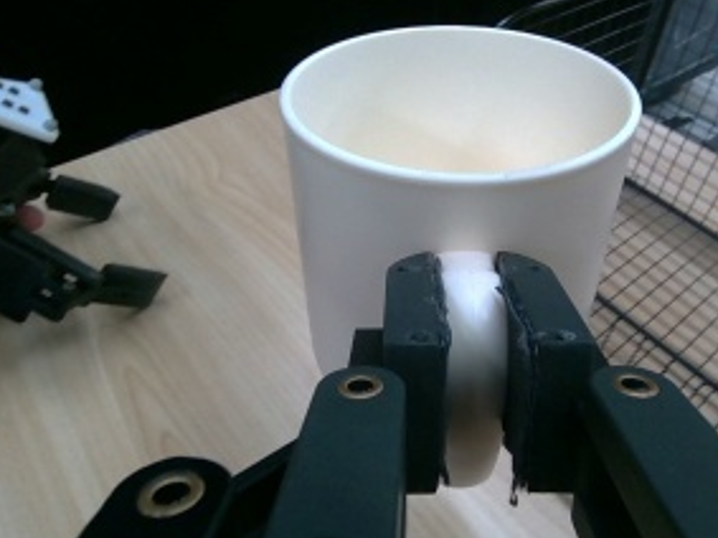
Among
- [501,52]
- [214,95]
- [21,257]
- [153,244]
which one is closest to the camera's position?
[501,52]

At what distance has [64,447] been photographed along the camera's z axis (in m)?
0.297

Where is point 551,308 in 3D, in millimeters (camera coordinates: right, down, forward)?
(28, 6, 77)

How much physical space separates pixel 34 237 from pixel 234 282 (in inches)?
4.35

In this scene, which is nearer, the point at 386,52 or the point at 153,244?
the point at 386,52

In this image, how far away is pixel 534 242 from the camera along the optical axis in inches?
3.82

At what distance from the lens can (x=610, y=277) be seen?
13.87 inches

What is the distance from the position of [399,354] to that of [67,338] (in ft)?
1.062

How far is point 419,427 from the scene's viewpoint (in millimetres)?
76

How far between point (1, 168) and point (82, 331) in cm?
10.5

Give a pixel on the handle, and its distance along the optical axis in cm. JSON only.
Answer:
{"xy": [470, 354], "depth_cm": 8.2}

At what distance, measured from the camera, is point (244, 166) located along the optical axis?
44.6 centimetres

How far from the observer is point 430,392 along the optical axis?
7.4cm

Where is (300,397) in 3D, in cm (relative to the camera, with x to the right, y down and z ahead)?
(-3.1, 7.0, 30.8)

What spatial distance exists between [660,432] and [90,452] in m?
0.300

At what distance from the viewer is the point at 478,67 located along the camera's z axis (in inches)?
6.50

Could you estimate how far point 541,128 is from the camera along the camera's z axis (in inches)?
6.50

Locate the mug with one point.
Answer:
[455,178]

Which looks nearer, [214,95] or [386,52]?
[386,52]
